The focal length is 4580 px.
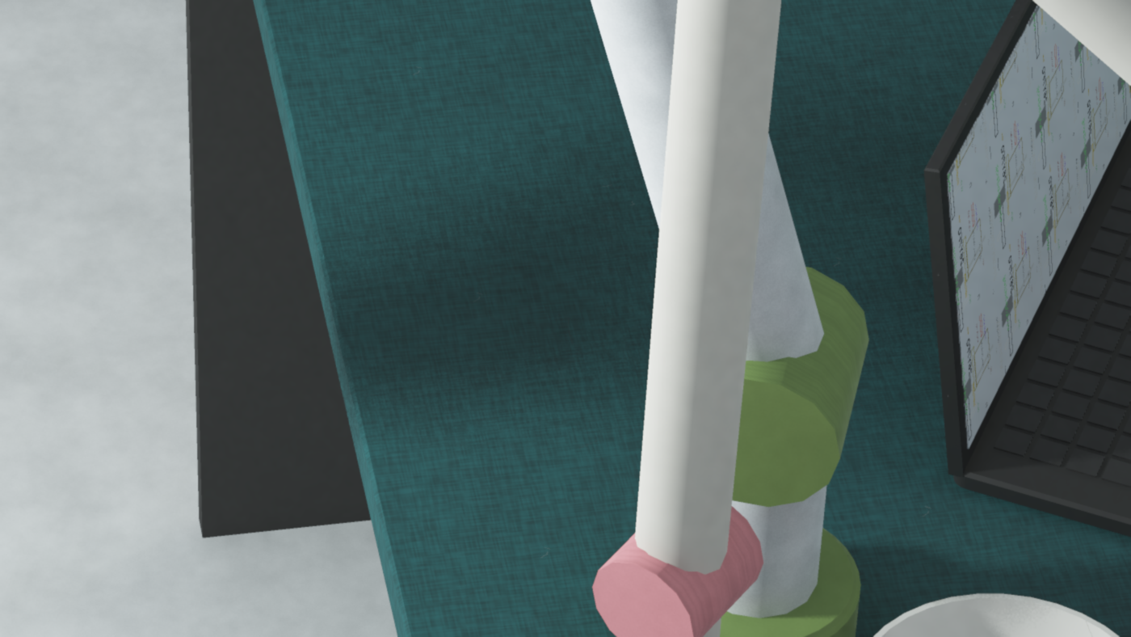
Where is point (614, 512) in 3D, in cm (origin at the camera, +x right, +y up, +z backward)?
(2.4, -9.7, -229.6)

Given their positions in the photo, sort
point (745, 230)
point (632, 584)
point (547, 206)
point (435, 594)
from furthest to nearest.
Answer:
point (547, 206) → point (435, 594) → point (632, 584) → point (745, 230)

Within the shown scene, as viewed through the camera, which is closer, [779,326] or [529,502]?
[779,326]

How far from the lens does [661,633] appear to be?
2.001 meters

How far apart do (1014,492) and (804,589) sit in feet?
0.528

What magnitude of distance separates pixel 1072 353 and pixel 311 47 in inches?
18.92

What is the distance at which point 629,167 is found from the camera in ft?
8.209

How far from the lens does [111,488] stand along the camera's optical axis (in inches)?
129.83

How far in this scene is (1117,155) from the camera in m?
2.504

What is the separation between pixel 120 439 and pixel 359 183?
0.893 m

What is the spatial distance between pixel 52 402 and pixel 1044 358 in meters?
1.169

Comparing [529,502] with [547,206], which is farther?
[547,206]

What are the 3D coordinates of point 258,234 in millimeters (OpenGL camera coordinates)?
(-207, 56, -3087)

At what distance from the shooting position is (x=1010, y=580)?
89.35 inches

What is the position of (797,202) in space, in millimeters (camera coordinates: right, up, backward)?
(126, 63, -2485)

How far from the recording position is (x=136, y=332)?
11.239 feet

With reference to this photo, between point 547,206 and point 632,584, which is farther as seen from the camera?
point 547,206

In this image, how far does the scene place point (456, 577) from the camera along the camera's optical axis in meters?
2.258

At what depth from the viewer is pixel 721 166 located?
6.027 ft

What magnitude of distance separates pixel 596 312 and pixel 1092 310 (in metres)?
0.260

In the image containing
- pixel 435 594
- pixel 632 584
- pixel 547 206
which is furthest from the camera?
pixel 547 206

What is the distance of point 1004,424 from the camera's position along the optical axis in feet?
7.670

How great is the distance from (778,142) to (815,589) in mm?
387
